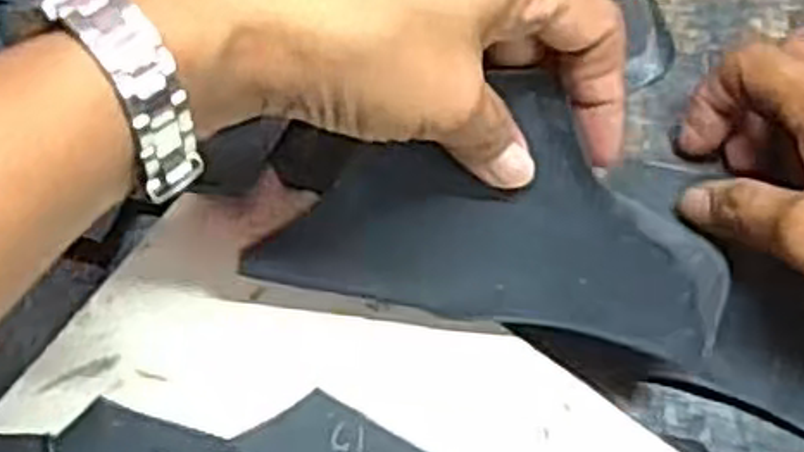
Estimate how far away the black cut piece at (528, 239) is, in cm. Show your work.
Edge pixels: (246, 248), (712, 343)
Actual span ≈ 14.5 cm
Span in pixels = √((712 − 246)² + (343 − 248)²) = 476 px
Focal length ≈ 1090 px
Depth = focal length × actual span / span in pixels = 1090 × 14.5 / 476 = 33.2 cm
